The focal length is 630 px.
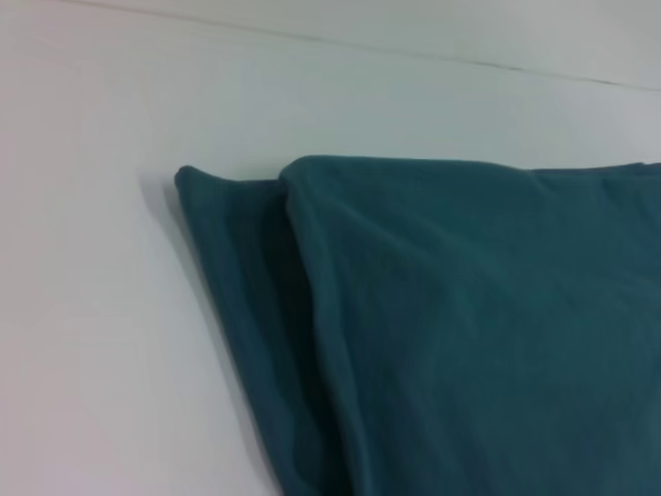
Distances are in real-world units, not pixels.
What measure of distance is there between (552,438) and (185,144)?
8.29 inches

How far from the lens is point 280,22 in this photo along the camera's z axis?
15.98 inches

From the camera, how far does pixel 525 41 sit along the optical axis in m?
0.54

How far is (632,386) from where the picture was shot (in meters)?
0.30

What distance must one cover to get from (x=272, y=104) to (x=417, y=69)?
0.14 m

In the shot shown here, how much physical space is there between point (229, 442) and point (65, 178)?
129 millimetres

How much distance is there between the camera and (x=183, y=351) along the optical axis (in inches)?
9.18

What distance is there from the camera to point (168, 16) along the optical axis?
1.186 ft

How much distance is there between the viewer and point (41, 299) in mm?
225

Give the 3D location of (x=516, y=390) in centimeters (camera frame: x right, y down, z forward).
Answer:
(8.4, 6.0, 27.5)

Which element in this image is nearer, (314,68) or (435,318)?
(435,318)

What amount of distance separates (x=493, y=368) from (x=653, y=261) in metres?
0.17

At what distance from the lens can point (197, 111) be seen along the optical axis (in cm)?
32.0

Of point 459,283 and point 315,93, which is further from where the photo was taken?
point 315,93

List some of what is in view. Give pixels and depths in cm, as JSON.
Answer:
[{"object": "table", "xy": [413, 54], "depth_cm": 45.0}]

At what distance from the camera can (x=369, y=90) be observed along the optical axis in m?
0.40

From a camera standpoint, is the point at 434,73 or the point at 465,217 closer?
the point at 465,217

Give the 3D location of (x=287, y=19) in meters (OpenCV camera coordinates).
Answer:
(-0.023, -0.152, 0.412)
